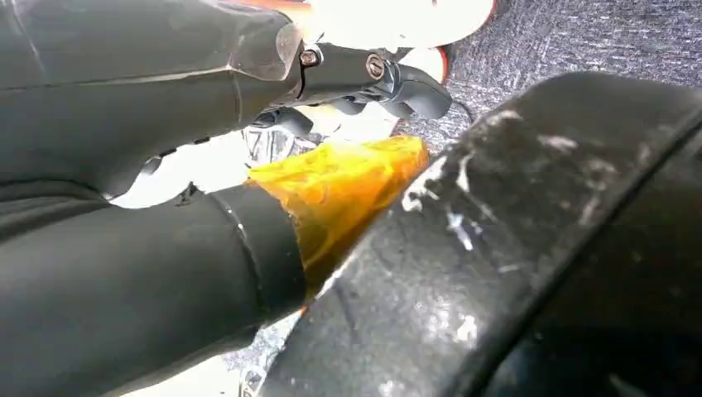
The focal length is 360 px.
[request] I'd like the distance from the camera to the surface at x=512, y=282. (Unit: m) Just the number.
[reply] 0.03
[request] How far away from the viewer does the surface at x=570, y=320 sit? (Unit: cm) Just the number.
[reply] 3
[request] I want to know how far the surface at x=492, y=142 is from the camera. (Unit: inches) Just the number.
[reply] 2
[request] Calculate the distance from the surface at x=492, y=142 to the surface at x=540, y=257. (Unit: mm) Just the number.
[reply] 17
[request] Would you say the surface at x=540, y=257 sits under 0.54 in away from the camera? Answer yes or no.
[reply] No.
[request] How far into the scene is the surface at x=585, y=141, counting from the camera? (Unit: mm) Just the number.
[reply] 42
